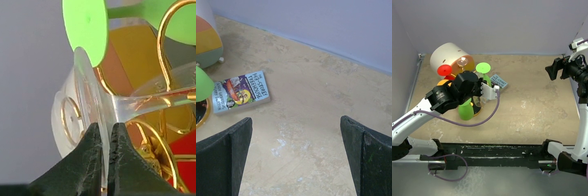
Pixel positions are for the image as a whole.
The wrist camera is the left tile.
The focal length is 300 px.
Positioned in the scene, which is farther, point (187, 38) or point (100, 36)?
point (187, 38)

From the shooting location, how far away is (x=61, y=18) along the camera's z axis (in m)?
0.665

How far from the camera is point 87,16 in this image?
21.8 centimetres

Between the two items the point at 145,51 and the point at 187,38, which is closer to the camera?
the point at 187,38

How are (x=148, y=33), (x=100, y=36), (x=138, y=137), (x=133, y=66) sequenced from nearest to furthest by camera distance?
1. (x=100, y=36)
2. (x=138, y=137)
3. (x=133, y=66)
4. (x=148, y=33)

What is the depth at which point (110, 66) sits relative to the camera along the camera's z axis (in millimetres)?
423

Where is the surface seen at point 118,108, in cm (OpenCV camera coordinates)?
(1.0, 0.5, 15.1)

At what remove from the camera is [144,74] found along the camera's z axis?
43.4 centimetres

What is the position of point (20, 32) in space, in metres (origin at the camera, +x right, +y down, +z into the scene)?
(-0.159, -0.137, 0.638)

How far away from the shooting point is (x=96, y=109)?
0.149 metres

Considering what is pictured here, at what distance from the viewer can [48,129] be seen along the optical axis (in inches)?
30.20

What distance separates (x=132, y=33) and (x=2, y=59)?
1.014 feet

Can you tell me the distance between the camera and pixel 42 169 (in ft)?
2.635

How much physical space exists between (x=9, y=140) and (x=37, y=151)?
7.9 cm

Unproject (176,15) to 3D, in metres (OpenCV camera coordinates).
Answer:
(0.063, -0.066, 0.234)

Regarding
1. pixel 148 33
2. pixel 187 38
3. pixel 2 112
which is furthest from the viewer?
pixel 2 112

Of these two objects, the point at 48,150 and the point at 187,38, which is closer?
the point at 187,38

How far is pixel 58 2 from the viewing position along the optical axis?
2.126 ft

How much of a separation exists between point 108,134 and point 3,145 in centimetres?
64.5

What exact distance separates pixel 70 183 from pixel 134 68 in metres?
0.367

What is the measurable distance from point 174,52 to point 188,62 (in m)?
0.028

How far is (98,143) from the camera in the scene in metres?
0.114

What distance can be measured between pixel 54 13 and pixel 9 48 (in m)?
0.119
